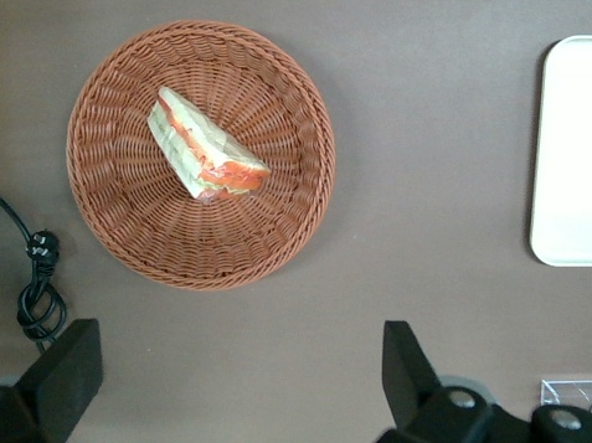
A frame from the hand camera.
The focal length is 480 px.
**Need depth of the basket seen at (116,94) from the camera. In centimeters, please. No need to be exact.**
54 cm, roughly.

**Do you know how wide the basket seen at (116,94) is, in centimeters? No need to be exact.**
Maybe 29 cm.

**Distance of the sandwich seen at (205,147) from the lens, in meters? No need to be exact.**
It's 0.46 m away.

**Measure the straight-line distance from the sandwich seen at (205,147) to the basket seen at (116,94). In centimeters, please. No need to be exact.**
Somewhere around 15 cm.

